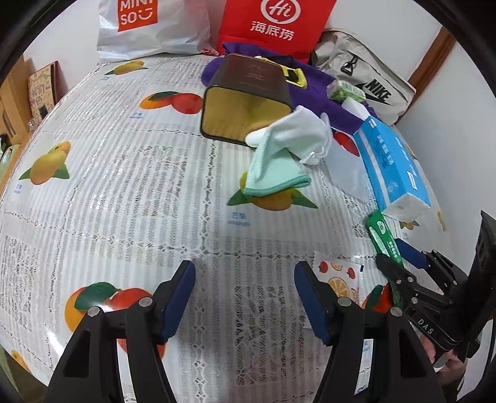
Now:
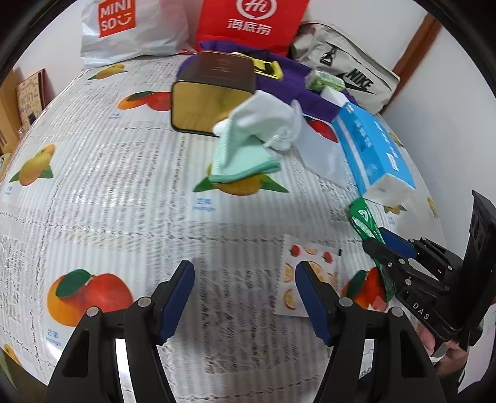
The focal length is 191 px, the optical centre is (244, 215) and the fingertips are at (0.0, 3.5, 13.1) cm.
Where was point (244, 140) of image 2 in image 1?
[276, 153]
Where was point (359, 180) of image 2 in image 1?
[379, 196]
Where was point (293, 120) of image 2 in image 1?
[326, 136]
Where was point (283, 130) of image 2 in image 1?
[318, 146]
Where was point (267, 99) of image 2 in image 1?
[307, 115]
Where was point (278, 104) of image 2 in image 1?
[316, 120]
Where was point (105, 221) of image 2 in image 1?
[132, 231]
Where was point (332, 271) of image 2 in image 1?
[354, 286]
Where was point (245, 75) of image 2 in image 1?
[276, 84]
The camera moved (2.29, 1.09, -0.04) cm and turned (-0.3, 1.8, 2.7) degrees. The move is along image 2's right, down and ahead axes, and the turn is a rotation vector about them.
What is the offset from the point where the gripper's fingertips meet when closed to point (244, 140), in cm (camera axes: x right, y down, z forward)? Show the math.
In image 1: (276, 153)
Lens distortion: too large to triangulate
Depth by eye ~ 18.2 cm
Right of the camera ~ -0.1 cm
Down from the camera ~ -7.5 cm
Offset = (right, down, depth) - fingertips = (-0.1, -7.5, 18.2) - (0.0, 3.5, 13.1) = (-0.1, -11.0, 5.1) cm
Between the fingers? no
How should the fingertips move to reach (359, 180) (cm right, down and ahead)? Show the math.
In image 1: (379, 196)
Lens distortion: too large to triangulate
Depth by eye ~ 21.6 cm
Right of the camera ~ 15.0 cm
Down from the camera ~ -4.7 cm
Offset = (right, down, depth) - fingertips = (15.0, -4.7, 21.6) - (0.0, 3.5, 13.1) = (15.0, -8.2, 8.5) cm
Between the fingers? no
